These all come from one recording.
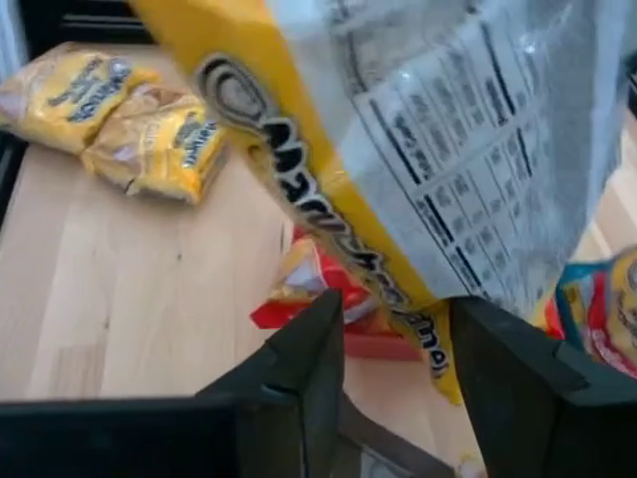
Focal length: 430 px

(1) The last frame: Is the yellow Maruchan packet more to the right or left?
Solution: Left
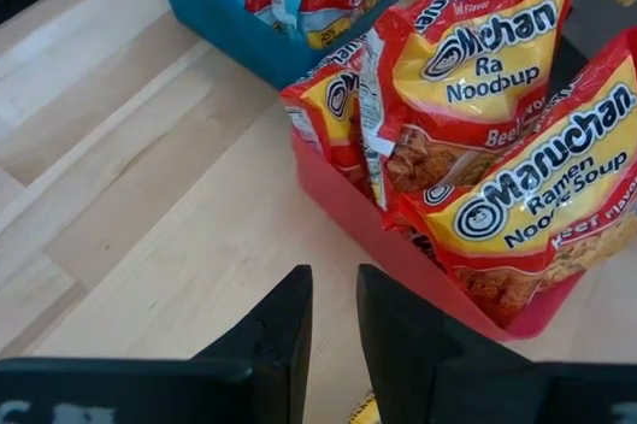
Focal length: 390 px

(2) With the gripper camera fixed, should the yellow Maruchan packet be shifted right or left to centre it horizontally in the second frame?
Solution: Left
